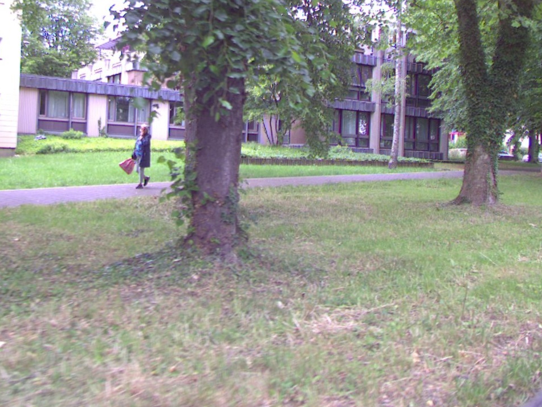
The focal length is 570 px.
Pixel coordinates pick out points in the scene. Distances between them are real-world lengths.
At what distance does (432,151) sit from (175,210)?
134 feet

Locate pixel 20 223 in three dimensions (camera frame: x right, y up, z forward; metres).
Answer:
(-3.98, -0.33, 8.65)

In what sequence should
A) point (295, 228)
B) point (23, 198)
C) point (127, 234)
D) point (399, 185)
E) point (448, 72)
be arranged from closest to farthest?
point (127, 234)
point (295, 228)
point (23, 198)
point (399, 185)
point (448, 72)

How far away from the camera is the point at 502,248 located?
28.1 ft

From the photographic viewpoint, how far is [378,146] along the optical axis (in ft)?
134

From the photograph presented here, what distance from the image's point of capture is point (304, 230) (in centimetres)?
907

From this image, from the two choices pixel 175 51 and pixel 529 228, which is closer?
pixel 175 51

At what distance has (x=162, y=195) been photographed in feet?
20.9

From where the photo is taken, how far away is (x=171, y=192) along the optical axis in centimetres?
649

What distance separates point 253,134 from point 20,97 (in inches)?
650

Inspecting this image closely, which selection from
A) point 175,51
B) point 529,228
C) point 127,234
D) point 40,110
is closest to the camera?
point 175,51

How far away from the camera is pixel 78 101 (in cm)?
3319

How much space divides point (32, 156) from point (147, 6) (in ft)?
75.1

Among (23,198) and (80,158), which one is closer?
(23,198)

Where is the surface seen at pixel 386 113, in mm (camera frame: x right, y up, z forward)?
(8194, 6289, 41786)

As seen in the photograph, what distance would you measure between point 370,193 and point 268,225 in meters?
7.75

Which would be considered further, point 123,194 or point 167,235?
point 123,194

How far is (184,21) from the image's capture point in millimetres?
5184

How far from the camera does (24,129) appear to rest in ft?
102

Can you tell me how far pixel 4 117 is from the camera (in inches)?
1011

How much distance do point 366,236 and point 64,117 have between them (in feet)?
91.2

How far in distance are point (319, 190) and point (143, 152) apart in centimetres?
551

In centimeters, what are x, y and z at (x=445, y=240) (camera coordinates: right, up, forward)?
(258, -50, 903)
